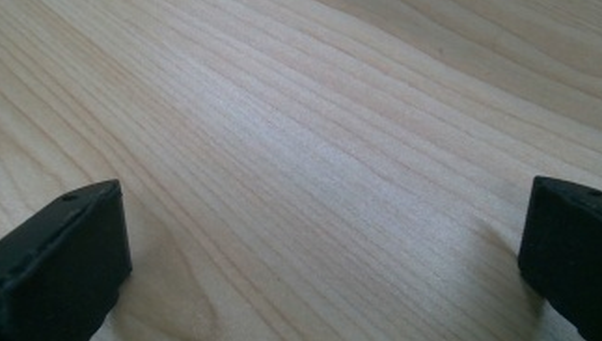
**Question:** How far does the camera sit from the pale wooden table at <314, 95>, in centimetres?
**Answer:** 12.2 cm

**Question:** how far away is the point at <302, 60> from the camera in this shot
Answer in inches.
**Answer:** 5.0 in

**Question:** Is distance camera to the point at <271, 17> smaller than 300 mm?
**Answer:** Yes

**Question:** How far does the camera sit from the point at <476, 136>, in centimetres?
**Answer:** 11.7 cm

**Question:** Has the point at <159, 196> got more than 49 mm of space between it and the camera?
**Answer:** Yes

